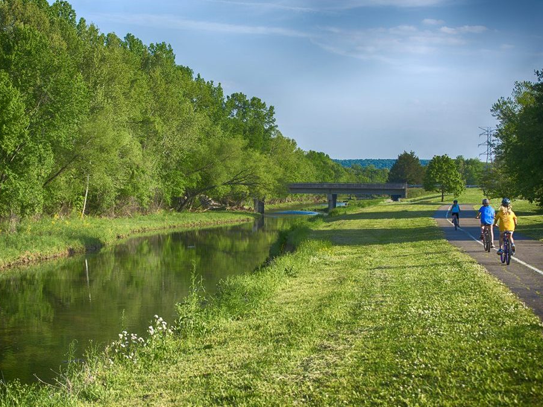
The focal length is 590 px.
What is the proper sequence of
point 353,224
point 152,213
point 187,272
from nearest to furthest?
point 187,272
point 353,224
point 152,213

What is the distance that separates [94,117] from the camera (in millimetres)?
44371

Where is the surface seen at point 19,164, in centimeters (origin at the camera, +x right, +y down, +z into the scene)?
(-1407, -215, 3283)

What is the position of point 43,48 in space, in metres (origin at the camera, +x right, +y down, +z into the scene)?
(-13.75, -9.34, 35.49)

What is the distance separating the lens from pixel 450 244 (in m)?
25.3

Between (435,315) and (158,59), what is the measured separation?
2468 inches

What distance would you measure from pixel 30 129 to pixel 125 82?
18.0 metres

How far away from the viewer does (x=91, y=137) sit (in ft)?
138

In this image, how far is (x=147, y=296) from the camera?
22.5 m

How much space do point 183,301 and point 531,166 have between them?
27452mm

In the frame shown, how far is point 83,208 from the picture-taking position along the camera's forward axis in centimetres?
4838

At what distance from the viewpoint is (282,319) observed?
13191mm

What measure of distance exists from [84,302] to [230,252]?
16.4 m

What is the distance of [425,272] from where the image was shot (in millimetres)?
17259

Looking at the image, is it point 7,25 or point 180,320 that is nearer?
point 180,320

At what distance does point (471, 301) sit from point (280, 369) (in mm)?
5058

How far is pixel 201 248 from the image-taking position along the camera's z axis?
40.7m

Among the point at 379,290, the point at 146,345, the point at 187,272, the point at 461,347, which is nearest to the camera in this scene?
the point at 461,347

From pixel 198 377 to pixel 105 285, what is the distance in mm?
16896

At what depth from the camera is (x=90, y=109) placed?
153 feet

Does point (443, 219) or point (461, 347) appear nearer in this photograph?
point (461, 347)

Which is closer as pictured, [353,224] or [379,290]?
[379,290]

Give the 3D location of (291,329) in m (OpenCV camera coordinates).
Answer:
(0.41, 2.56, 12.01)
